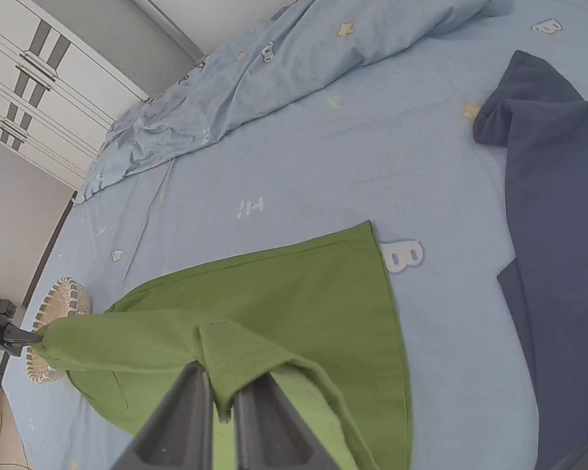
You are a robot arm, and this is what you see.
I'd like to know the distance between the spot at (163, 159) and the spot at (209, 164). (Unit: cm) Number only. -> 22.6
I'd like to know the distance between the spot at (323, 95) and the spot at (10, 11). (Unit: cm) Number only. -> 146.9
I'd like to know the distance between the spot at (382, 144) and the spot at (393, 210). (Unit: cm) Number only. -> 10.1
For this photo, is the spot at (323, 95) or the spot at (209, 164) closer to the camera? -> spot at (323, 95)
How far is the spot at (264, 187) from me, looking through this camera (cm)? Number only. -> 42.9
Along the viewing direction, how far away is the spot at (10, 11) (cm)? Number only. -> 54.3
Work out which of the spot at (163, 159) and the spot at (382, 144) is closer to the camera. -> spot at (382, 144)
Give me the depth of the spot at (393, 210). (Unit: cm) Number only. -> 30.9
